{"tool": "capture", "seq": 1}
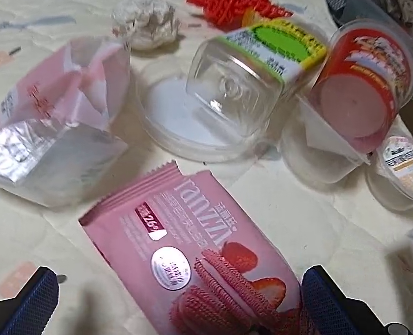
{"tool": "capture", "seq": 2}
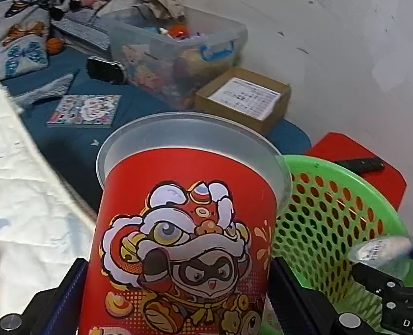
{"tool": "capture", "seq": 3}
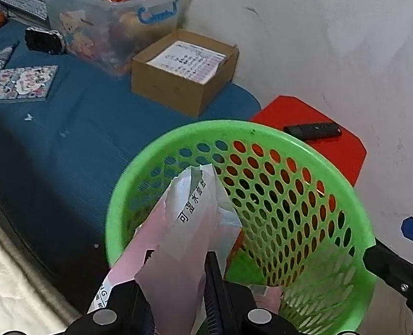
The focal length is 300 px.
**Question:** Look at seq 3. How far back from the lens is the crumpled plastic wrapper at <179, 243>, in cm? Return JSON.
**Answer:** {"value_cm": 11.7}

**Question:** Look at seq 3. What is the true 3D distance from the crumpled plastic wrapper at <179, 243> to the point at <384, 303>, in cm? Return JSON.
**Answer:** {"value_cm": 107.3}

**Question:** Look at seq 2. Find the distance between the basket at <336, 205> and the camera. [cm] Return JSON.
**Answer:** {"value_cm": 42.0}

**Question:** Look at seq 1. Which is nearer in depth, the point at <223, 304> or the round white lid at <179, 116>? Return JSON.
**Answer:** {"value": "point at <223, 304>"}

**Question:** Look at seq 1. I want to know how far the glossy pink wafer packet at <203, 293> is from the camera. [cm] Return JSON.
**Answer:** {"value_cm": 11.5}

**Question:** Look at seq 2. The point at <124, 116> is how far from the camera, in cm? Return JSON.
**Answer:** {"value_cm": 88.6}

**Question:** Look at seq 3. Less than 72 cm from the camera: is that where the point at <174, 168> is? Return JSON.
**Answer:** {"value": true}

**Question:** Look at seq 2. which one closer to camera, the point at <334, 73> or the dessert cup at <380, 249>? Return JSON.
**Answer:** {"value": "dessert cup at <380, 249>"}

